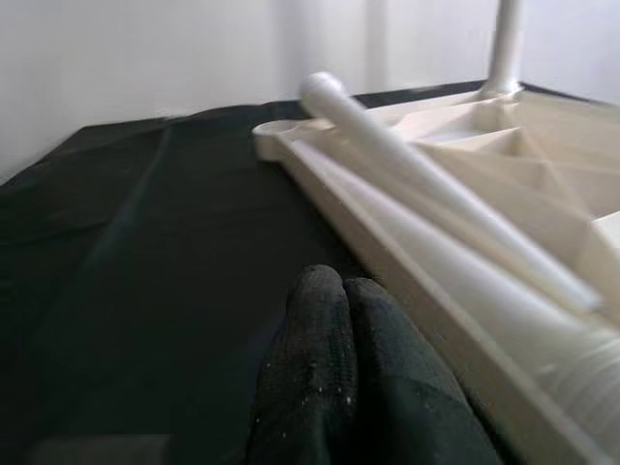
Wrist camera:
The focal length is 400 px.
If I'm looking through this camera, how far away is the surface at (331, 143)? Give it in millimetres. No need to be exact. 389 millimetres
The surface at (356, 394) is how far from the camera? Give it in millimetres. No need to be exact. 62 millimetres
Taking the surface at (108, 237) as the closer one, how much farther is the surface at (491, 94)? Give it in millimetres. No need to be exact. 127 millimetres
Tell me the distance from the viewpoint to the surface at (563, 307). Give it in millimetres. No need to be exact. 167 millimetres
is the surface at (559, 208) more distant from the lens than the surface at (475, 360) yes
